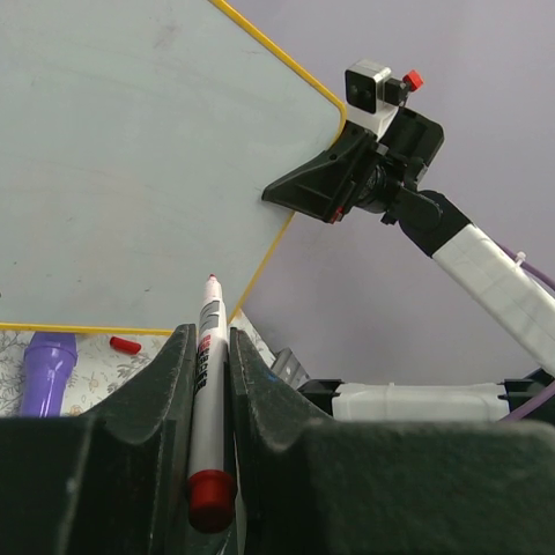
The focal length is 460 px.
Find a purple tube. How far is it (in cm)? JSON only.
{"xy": [50, 355], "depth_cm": 41.7}
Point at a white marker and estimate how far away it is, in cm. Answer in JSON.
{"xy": [212, 486], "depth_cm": 8.6}
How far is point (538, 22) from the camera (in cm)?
62.1
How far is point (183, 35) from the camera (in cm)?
29.0
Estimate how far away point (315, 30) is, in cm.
74.0
